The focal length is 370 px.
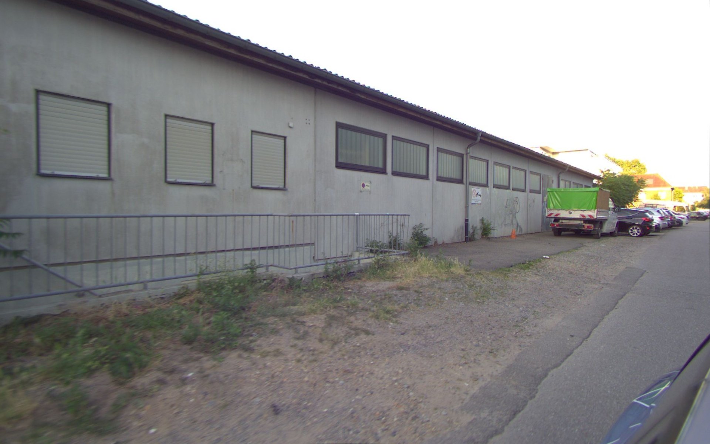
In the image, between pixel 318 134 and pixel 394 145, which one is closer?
pixel 318 134

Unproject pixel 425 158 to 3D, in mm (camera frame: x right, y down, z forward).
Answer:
(2307, -1774, 11341)

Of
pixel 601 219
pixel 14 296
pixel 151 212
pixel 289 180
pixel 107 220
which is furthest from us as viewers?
pixel 601 219

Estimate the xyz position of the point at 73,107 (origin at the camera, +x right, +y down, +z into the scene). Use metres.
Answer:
(-3.66, -1.40, 4.85)

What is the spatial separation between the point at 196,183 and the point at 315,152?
2704 millimetres

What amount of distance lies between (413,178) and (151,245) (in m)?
7.11

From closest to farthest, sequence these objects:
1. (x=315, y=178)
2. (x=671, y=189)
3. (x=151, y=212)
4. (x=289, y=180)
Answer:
(x=151, y=212), (x=289, y=180), (x=315, y=178), (x=671, y=189)

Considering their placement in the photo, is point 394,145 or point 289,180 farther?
point 394,145

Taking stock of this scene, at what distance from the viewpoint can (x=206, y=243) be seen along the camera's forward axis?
6.08 meters

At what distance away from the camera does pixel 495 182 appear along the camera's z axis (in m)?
14.8

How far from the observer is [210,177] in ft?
20.5

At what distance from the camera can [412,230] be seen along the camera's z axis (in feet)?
34.9

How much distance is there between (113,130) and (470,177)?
444 inches

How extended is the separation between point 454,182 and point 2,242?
11137 millimetres

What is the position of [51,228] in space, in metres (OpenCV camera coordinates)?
(-3.80, 0.13, 4.66)

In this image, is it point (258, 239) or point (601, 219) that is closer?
point (258, 239)

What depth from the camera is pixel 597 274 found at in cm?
797

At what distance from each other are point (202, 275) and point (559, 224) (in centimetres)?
1603

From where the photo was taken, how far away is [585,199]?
51.8ft

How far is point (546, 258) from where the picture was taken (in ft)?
30.8

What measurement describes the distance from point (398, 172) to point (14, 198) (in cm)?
779

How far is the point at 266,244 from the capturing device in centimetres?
702

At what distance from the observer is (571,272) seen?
8028mm
